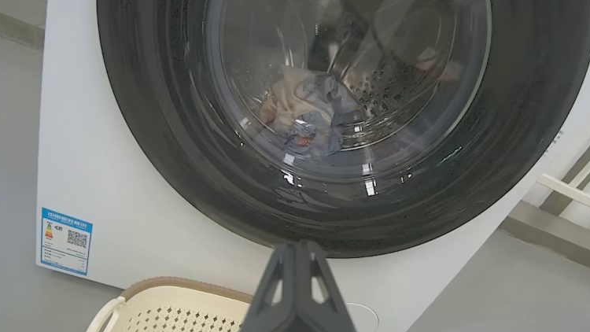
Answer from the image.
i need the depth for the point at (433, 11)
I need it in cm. 38.6
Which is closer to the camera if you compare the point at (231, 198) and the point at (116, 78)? point at (116, 78)
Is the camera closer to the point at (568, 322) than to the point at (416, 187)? no
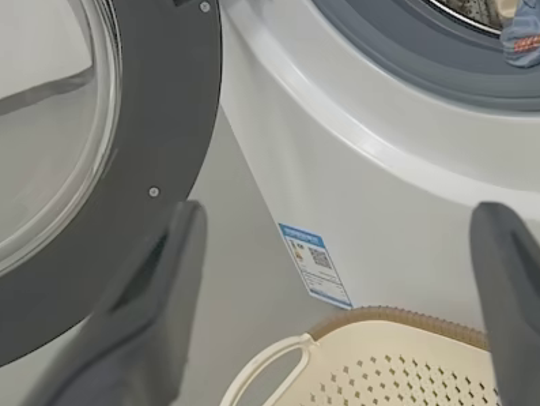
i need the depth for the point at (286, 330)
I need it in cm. 74.1
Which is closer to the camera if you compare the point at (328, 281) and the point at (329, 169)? point at (329, 169)
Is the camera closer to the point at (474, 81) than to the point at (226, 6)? yes
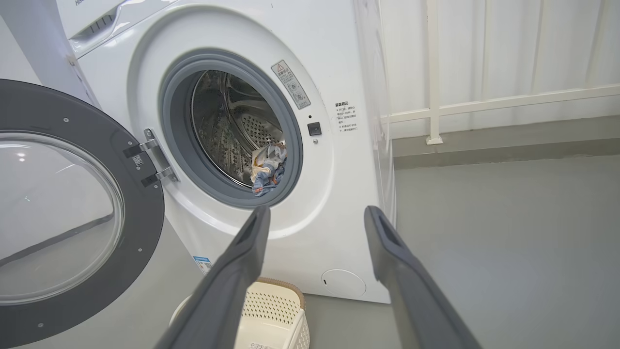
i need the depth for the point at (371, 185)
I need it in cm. 38.7
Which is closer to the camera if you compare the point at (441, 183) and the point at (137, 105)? point at (137, 105)
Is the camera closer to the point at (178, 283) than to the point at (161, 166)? no
